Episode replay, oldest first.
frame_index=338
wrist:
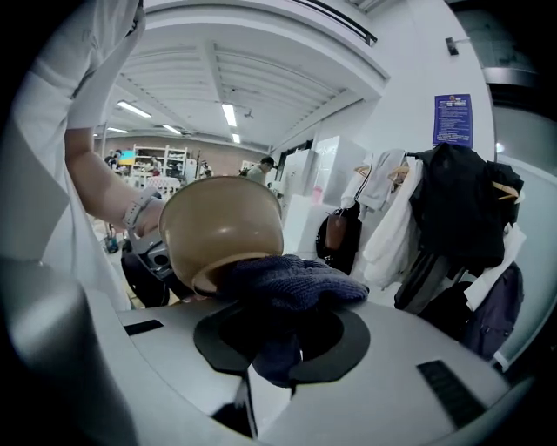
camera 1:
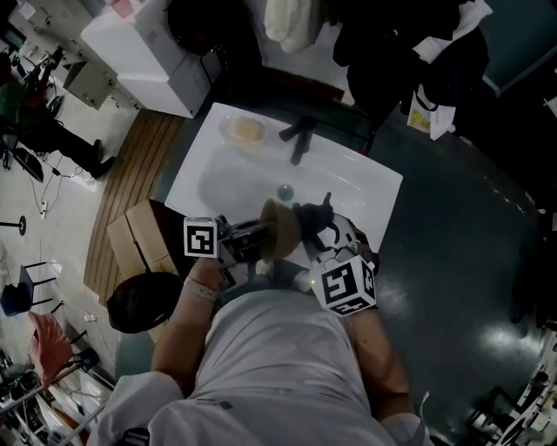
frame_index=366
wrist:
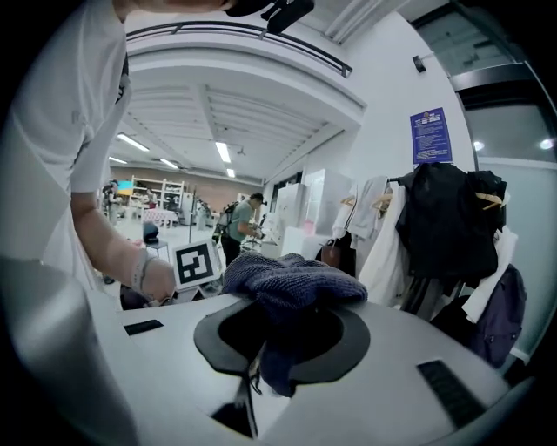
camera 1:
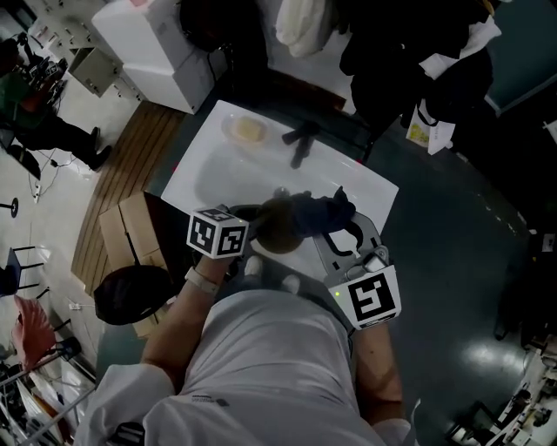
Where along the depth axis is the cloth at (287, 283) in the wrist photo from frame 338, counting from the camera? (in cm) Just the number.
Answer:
7.4
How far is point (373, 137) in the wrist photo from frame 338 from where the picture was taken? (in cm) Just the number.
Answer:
102.1
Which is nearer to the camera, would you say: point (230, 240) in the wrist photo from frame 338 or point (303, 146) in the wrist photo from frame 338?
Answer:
point (230, 240) in the wrist photo from frame 338
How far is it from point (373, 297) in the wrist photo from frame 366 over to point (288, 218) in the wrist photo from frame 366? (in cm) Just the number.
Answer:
135.2
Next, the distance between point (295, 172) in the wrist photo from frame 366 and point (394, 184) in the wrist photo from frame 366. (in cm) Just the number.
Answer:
303.4
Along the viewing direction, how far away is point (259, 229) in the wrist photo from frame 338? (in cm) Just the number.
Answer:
8.8
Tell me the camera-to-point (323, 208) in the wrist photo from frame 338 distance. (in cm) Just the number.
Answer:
114.5
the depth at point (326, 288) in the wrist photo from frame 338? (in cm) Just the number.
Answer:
7.4
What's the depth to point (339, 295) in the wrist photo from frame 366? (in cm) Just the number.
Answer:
7.6
